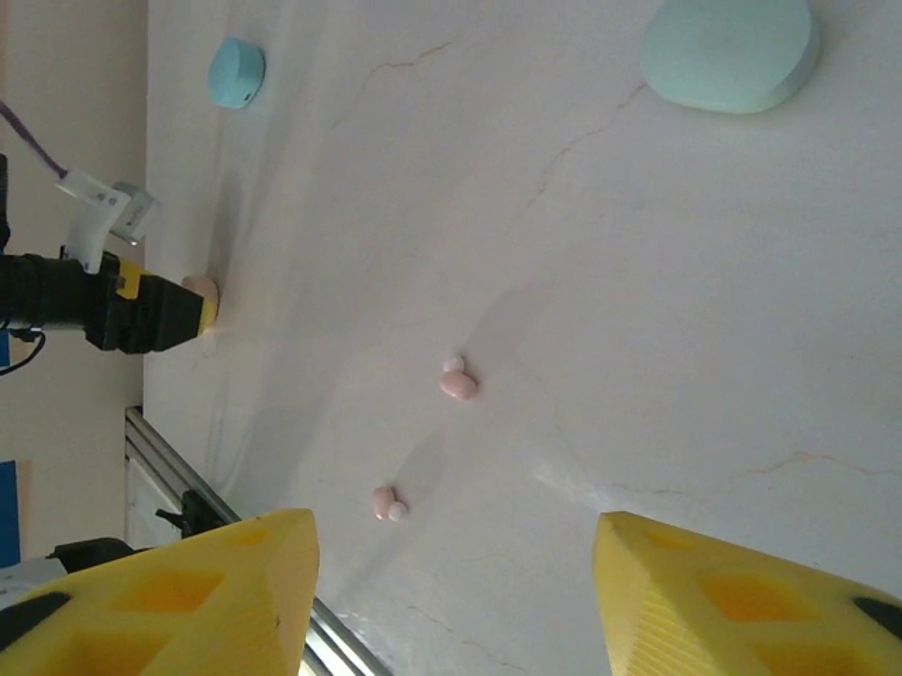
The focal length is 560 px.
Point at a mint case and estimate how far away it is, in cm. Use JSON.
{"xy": [732, 54], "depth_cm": 19.1}
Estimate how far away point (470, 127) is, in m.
0.306
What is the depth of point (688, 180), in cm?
22.9
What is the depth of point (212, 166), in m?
0.526
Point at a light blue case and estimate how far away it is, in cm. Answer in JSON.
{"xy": [236, 72], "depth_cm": 43.3}
